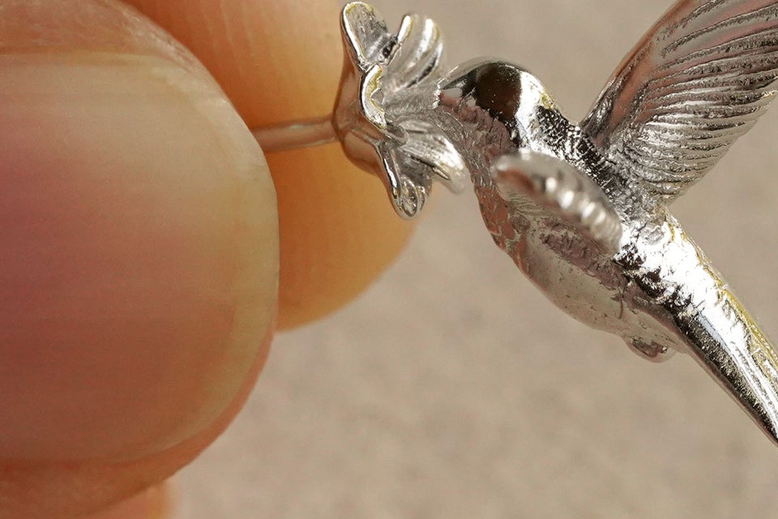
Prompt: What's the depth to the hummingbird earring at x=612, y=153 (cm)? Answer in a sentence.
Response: The hummingbird earring at x=612, y=153 sits 7.9 cm from the camera.

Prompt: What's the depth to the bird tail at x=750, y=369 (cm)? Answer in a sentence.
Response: The bird tail at x=750, y=369 sits 7.7 cm from the camera.

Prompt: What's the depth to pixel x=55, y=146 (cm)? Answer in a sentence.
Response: Pixel x=55, y=146 sits 7.5 cm from the camera.

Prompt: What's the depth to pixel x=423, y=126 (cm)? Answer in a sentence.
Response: Pixel x=423, y=126 sits 8.1 cm from the camera.

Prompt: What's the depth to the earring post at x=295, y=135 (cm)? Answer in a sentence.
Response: The earring post at x=295, y=135 sits 8.6 cm from the camera.

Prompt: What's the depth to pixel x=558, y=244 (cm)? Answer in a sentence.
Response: Pixel x=558, y=244 sits 7.7 cm from the camera.

